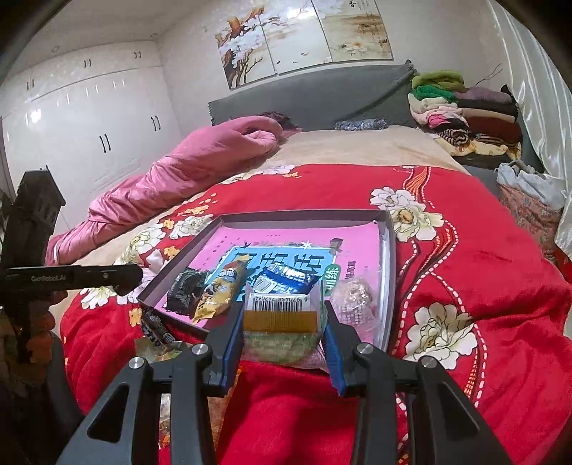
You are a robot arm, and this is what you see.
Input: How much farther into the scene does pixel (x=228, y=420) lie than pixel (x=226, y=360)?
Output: 2.6 inches
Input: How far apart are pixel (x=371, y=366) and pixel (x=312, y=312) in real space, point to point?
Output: 1.4 inches
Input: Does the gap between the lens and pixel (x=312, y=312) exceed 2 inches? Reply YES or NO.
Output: YES
